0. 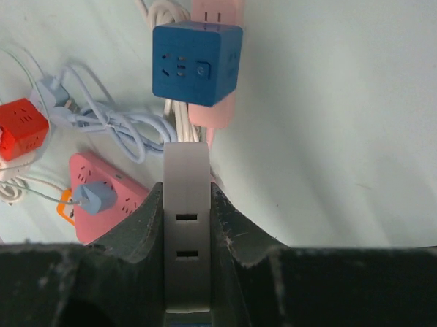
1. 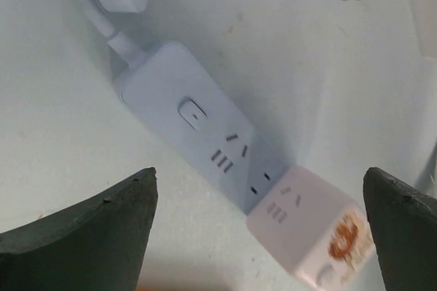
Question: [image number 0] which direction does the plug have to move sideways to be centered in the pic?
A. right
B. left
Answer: A

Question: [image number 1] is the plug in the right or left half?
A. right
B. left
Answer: A

